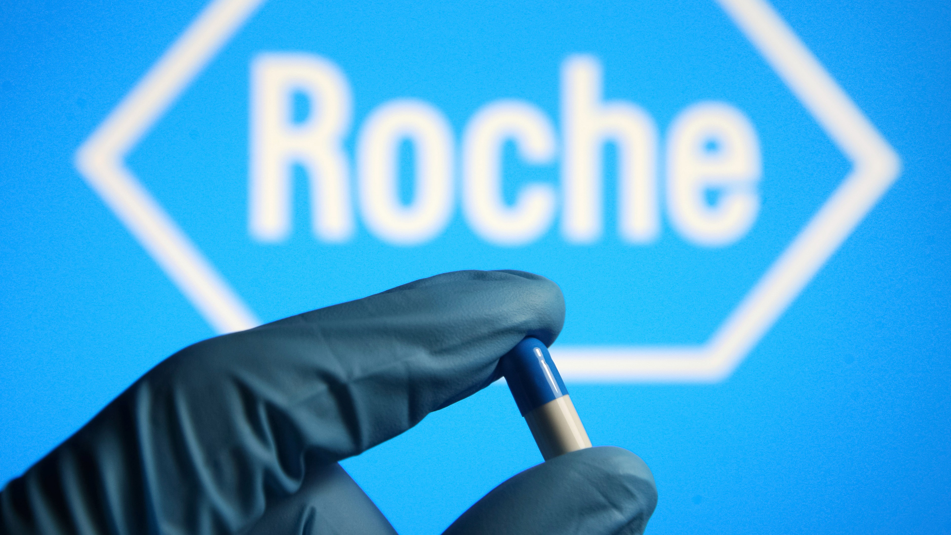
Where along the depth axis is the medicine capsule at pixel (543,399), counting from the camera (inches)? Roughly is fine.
That's 5in.
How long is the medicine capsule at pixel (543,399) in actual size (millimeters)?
18mm or so.
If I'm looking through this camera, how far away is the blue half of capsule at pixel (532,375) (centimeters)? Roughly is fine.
The camera is 12cm from the blue half of capsule at pixel (532,375).
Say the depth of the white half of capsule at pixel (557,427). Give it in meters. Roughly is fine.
0.12m, roughly.
